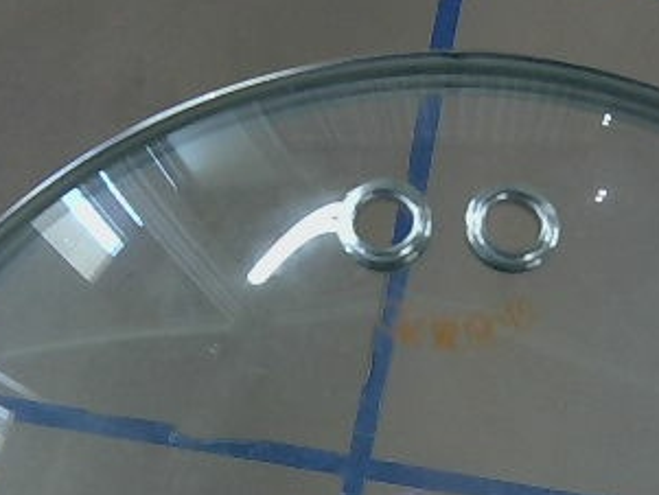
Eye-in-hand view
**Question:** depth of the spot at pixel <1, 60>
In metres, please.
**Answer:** I'd estimate 0.438 metres.

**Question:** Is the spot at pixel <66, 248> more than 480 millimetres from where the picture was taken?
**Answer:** No

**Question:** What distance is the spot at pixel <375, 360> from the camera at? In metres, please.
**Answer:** 0.445 metres from the camera.

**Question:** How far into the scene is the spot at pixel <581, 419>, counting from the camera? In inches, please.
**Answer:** 17.9 inches.

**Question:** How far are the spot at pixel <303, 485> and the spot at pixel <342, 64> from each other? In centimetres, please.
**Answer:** 27.9 centimetres or so.

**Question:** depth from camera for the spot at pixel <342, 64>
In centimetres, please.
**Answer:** About 19.8 centimetres from the camera.

